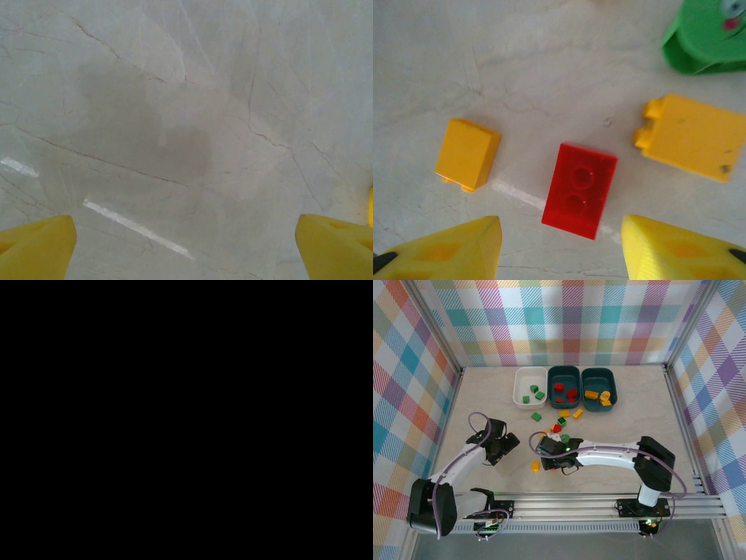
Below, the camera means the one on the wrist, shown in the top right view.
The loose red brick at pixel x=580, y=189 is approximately 1.2 inches in width.
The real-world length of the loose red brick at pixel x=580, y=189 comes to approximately 1.9 inches.
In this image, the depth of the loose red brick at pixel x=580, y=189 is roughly 5.0 inches.
